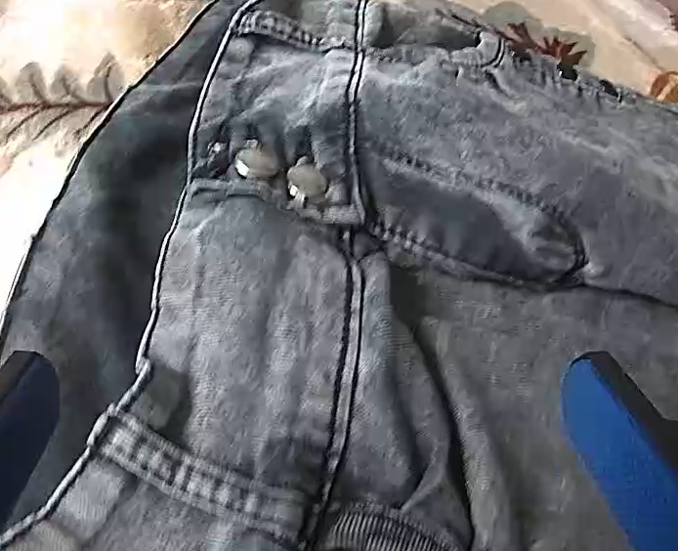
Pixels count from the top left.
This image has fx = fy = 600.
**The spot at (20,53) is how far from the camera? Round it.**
Roughly 9 inches.

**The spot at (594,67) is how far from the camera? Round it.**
Roughly 15 inches.

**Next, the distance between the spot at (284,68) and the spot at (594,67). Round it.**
Roughly 10 inches.

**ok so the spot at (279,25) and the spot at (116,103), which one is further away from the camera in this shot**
The spot at (279,25).

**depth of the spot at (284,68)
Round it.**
Roughly 10 inches.

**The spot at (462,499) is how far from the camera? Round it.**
Roughly 6 inches.

